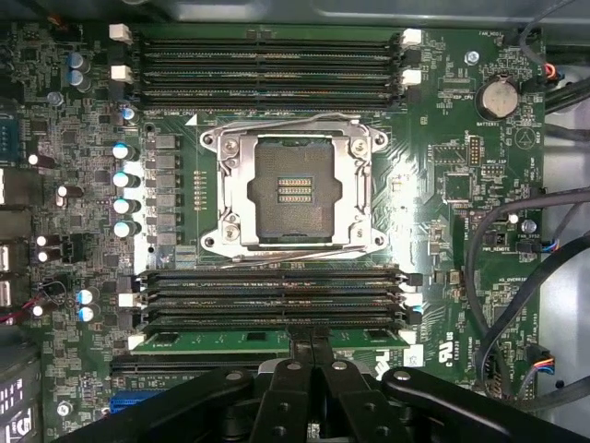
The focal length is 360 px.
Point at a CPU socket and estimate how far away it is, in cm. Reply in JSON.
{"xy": [292, 184], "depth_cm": 19.9}
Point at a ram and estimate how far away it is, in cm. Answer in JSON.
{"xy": [213, 340], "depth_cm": 18.6}
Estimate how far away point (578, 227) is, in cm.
22.2
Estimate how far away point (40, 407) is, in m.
0.202
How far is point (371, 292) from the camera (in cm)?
20.3
